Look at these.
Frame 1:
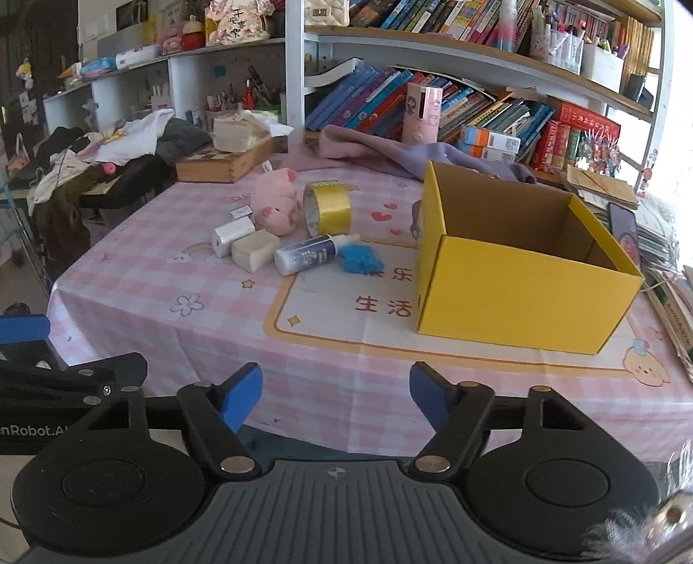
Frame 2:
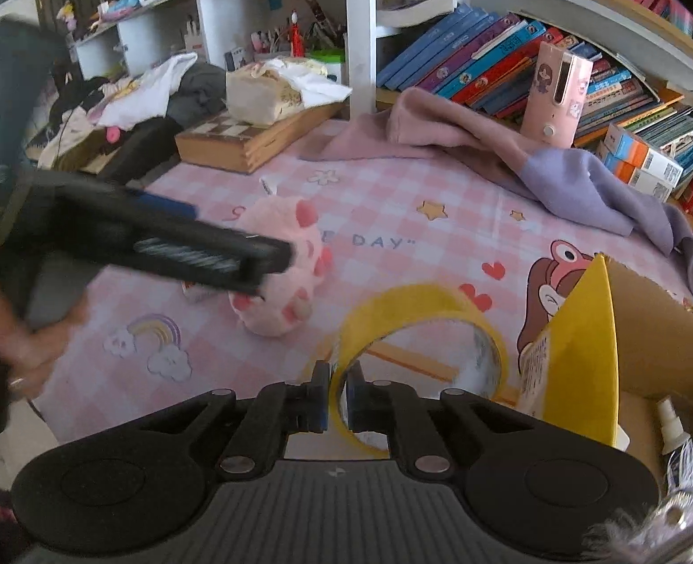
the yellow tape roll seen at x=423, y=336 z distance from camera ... 25.9 cm.
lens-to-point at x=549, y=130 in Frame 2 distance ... 37.5 cm.
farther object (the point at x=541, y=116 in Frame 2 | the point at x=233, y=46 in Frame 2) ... The point at x=233, y=46 in Frame 2.
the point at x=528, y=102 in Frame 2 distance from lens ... 39.7 cm.
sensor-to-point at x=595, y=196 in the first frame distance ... 53.8 cm.
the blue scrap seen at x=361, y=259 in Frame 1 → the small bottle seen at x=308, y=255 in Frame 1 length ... 6.6 cm.
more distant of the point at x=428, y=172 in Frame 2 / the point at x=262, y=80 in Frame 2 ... The point at x=428, y=172 in Frame 2.
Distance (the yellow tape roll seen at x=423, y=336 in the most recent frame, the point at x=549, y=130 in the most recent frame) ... 36.7 cm.
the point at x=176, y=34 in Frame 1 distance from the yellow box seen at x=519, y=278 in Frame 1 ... 106.4 cm.
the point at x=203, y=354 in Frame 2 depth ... 24.7 cm.
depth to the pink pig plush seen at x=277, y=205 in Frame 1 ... 45.1 cm.
